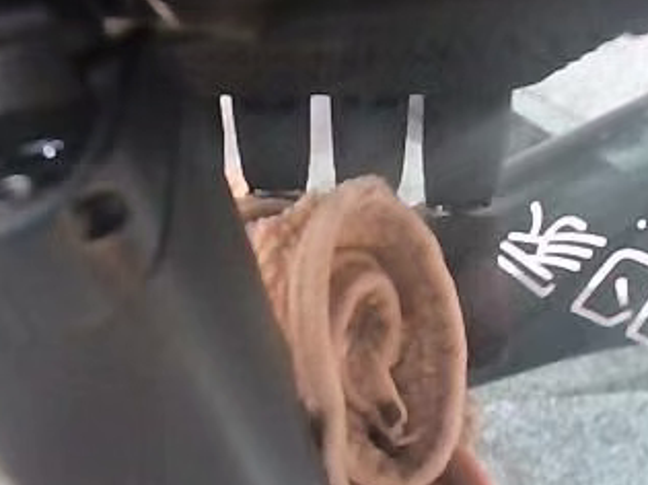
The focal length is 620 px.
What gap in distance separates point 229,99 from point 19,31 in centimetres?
4.4

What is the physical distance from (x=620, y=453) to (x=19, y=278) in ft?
1.577

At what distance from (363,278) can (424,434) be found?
0.027 m

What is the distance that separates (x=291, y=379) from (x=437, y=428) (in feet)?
0.103

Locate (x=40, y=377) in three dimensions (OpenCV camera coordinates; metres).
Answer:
(-0.028, 0.013, 0.059)

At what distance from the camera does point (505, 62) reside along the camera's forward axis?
0.216ft

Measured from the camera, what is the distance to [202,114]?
0.207 feet

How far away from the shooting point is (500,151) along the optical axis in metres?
0.113

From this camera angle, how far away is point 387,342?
99 millimetres

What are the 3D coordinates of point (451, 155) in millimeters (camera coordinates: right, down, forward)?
(23, -16, 112)

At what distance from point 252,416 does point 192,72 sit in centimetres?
3.8

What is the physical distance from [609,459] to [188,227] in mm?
469

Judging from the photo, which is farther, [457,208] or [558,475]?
[558,475]

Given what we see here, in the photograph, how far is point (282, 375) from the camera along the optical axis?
0.076 metres

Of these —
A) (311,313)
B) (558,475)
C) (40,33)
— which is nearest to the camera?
(40,33)

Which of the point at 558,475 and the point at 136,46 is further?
the point at 558,475

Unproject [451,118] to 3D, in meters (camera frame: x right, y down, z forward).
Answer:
(0.021, -0.021, 0.105)

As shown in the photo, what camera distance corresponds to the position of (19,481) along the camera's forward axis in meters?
0.067

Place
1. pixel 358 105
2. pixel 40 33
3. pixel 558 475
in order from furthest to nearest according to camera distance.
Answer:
pixel 558 475 > pixel 358 105 > pixel 40 33

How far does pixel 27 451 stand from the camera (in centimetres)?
6.4

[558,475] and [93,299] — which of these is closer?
[93,299]

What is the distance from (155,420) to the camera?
0.211 ft

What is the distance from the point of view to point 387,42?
61mm
